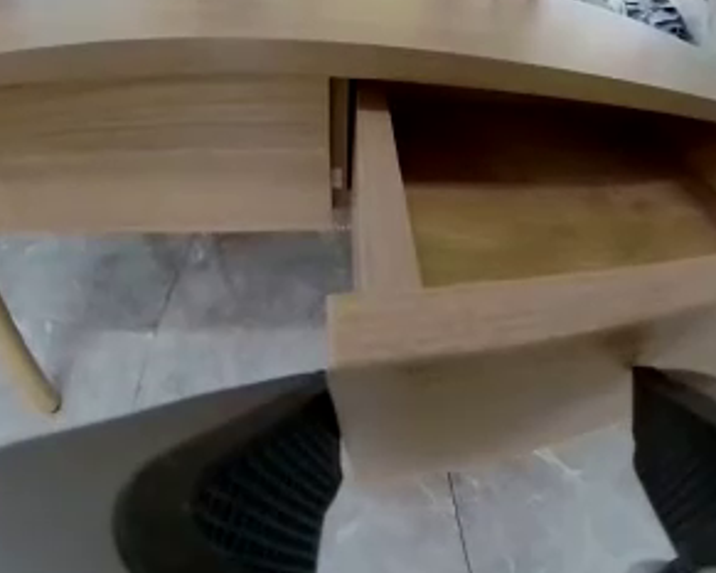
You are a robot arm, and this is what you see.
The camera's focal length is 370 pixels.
[request] Okay, pixel x=338, y=20 versus pixel x=377, y=190: which one's closer to the camera?
[reply] pixel x=377, y=190
[request] In this picture, how far from the camera is pixel x=308, y=197, in centimetres?
[reply] 24.3 centimetres
[request] Give the depth of pixel x=230, y=293 relative to the camera. (in centimetres)
[reply] 62.7 centimetres
[request] Is the camera closer to pixel x=677, y=421 than to pixel x=618, y=188?
[reply] yes
